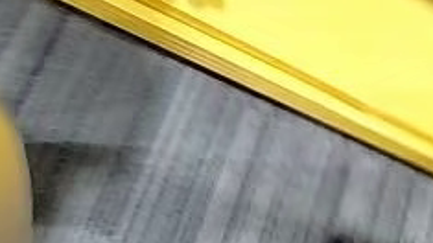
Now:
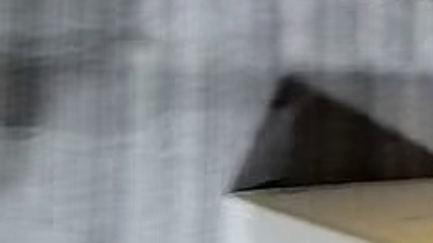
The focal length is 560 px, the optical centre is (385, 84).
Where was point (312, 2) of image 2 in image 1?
[373, 173]
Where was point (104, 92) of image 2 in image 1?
[184, 213]
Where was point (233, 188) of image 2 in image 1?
out of view
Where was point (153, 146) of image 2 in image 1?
out of view
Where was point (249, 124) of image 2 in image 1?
out of view
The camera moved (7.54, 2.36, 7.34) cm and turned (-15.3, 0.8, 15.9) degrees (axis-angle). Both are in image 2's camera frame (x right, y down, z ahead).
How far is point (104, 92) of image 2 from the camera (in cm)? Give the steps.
In image 1: (184, 213)
Lens distortion: small
Without the rotation = (184, 213) rotated by (15.3, -0.8, -15.9) degrees = (204, 113)
Parallax in x = 204 - 104 = 100 px
Pixels from centre = 204 - 385 = -181 px
Depth = (focal length * move right - pixels from centre * move ahead) / parallax = (560 * 7.54 - (-181) * 7.34) / 100 = (4222.4 - (-1328.54)) / 100 = 5550.94 / 100 = 55.5 cm
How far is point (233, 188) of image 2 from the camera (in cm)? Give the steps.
In image 1: out of view, so can't triangulate
Estimated depth ≈ 60.8 cm
